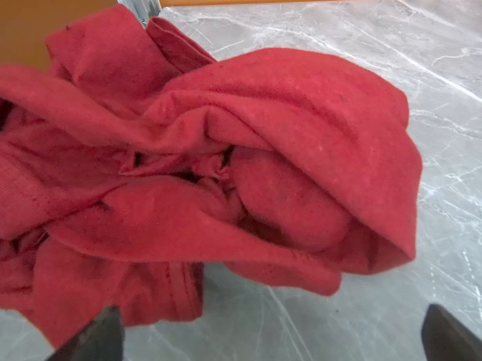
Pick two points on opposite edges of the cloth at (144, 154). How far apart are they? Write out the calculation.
True size ≈ 16.2 cm
Endpoints: (117, 7), (176, 320)
Size in the image = √((176 − 117)² + (320 − 7)²) = 319 px
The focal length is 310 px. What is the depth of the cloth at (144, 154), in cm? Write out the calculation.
Distance = focal length × true size ÷ size in the image = 310 × 16.2 ÷ 319 = 15.7 cm
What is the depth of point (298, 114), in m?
0.14
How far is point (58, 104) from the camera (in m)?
0.12
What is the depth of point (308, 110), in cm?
13.9
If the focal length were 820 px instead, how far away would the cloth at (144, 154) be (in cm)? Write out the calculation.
Distance = focal length × true size ÷ size in the image = 820 × 16.2 ÷ 319 = 41.6 cm
